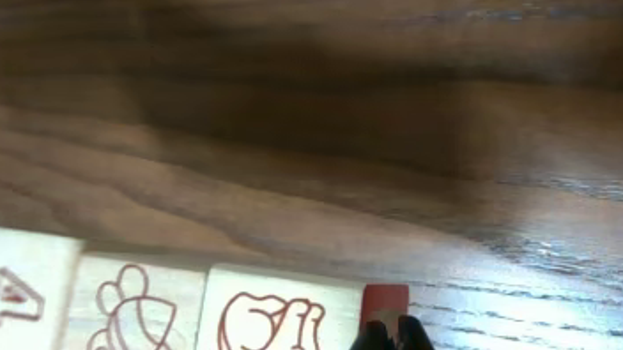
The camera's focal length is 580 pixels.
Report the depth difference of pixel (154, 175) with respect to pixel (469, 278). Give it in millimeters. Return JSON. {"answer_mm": 59}
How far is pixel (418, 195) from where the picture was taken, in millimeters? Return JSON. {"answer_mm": 150}
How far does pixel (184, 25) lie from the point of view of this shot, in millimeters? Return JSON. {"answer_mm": 185}
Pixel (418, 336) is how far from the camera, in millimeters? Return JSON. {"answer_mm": 88}
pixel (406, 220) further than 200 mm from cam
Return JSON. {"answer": false}
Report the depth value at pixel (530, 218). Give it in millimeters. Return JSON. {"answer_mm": 135}
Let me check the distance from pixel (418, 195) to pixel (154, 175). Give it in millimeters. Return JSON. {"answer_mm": 99}
